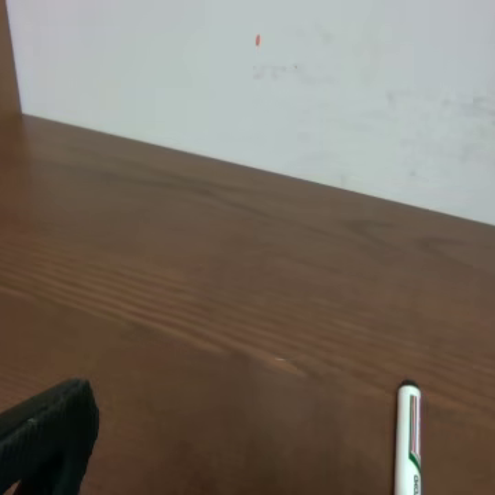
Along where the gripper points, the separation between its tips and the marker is 10.9 cm.
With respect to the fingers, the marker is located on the right.
